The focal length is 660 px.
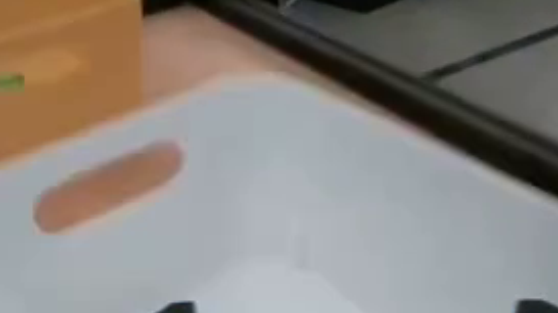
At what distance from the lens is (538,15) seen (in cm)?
260.3

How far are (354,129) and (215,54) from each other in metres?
0.267

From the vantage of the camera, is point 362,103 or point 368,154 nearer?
point 368,154

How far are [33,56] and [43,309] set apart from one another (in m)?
0.141

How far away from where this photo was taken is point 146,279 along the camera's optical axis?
0.243 metres

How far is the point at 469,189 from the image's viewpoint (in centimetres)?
18.6

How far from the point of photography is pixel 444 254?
19.9 centimetres

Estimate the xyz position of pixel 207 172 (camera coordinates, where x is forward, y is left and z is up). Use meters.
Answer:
(0.243, 0.026, -0.006)

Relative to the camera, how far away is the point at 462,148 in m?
0.330

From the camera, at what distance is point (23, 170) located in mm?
203

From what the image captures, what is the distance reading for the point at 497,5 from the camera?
2.723 m

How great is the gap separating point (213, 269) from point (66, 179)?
0.243ft

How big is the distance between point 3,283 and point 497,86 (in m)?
2.091

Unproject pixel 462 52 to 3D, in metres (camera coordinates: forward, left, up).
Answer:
(2.356, -0.649, 0.363)

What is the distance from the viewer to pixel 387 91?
0.371 meters

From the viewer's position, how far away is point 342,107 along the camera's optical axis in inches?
8.63

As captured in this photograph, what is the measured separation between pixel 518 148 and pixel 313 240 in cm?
11.6

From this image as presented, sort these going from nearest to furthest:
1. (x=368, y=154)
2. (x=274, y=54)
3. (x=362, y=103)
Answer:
1. (x=368, y=154)
2. (x=362, y=103)
3. (x=274, y=54)

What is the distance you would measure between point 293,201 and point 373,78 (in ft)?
0.491

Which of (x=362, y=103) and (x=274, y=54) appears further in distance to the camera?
(x=274, y=54)

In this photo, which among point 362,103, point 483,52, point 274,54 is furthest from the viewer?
point 483,52

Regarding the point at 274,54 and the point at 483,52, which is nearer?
the point at 274,54

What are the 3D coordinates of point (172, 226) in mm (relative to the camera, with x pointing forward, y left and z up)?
(242, 39, -26)
